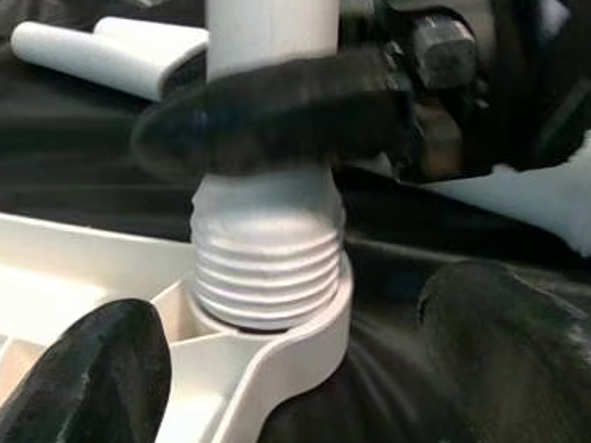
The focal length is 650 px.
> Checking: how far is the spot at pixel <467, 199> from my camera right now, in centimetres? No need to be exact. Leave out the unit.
26
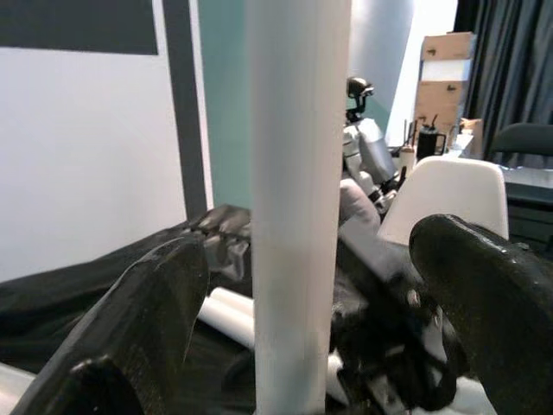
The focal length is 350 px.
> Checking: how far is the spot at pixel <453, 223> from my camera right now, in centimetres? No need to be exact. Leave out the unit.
9
